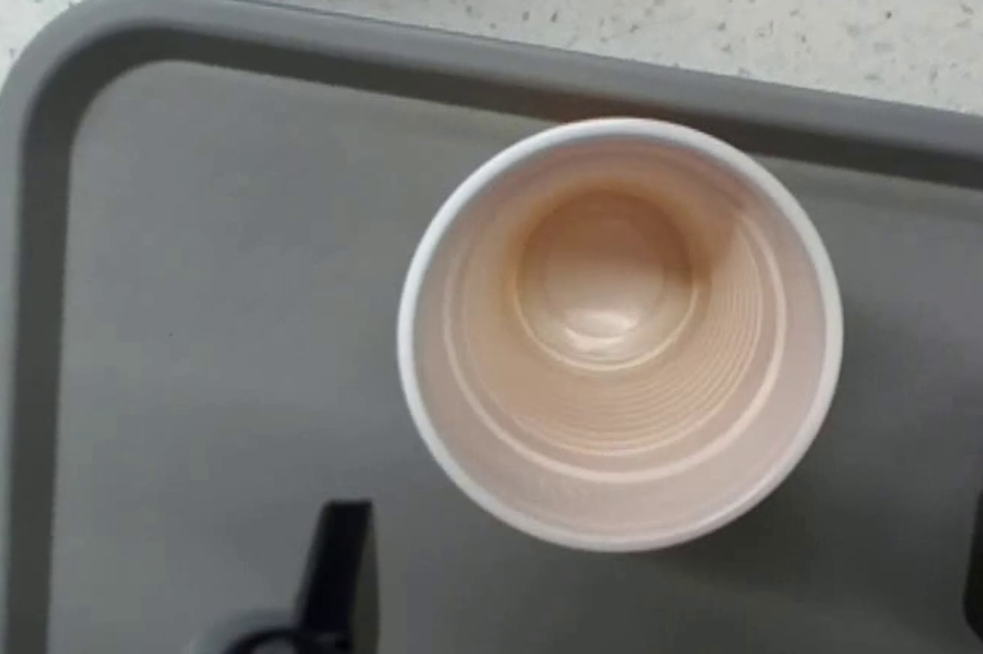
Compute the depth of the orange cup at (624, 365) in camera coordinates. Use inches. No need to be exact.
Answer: 14 in
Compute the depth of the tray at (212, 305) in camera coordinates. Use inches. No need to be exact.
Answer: 14 in
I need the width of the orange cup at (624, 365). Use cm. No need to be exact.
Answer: 9 cm
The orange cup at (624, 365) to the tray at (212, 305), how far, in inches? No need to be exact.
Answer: 5 in
